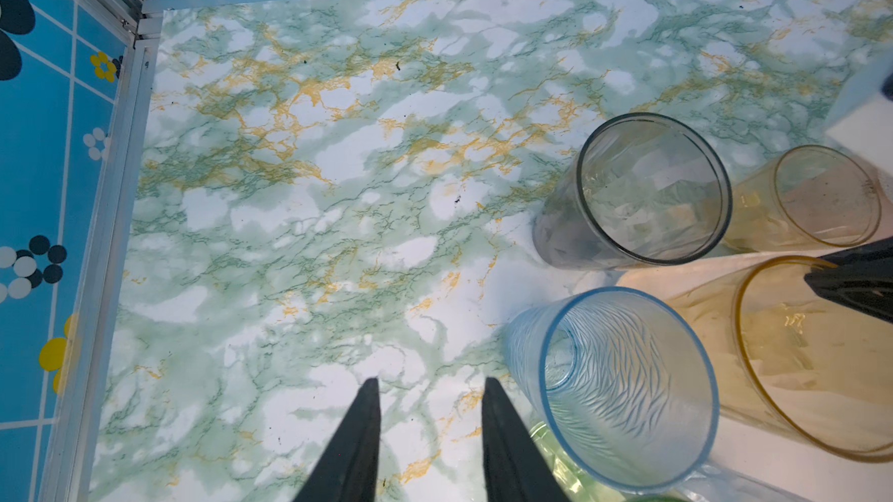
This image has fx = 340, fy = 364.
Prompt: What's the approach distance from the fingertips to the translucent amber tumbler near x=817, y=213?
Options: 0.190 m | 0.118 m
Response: 0.190 m

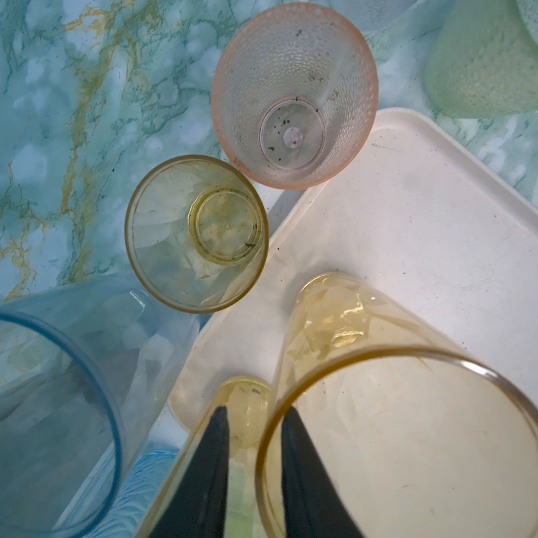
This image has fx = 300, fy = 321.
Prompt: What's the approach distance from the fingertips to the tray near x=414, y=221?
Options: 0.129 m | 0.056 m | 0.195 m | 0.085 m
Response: 0.129 m

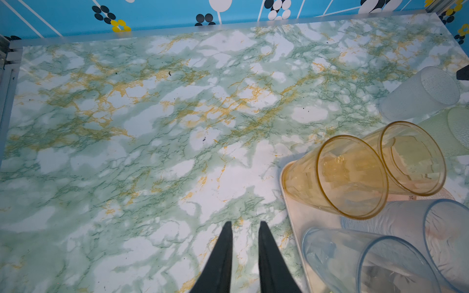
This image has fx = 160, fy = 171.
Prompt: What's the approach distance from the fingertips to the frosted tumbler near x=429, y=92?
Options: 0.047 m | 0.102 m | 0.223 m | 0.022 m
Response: 0.223 m

